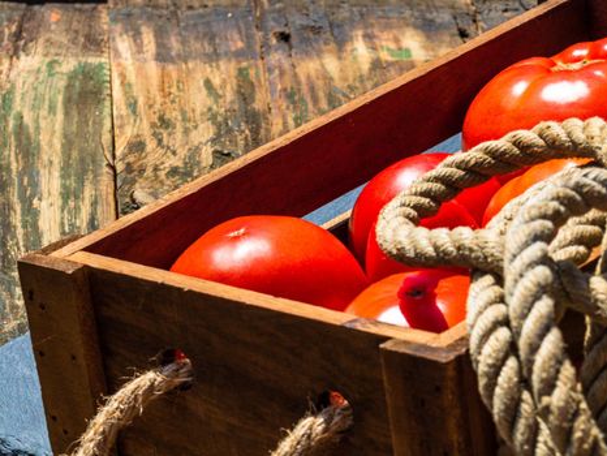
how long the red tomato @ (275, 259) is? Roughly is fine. 8 cm
